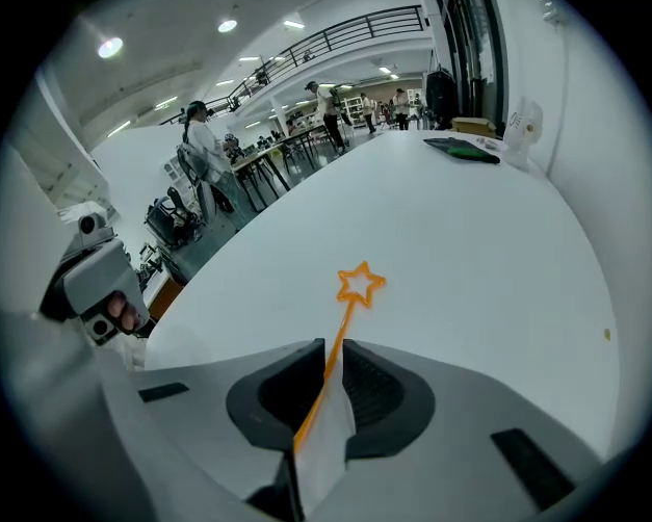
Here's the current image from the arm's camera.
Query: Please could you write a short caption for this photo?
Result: A gripper holds up an orange star wand above a white table.
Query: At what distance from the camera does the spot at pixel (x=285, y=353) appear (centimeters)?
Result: 12.2 cm from the camera.
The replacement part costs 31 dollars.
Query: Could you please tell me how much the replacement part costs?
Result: The replacement part costs 31 dollars.
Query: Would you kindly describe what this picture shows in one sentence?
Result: A gripper holds an orange stick with a star-shaped outline at its tip over a white table, with several people standing in a large bright room in the background.
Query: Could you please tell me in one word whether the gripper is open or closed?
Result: Closed
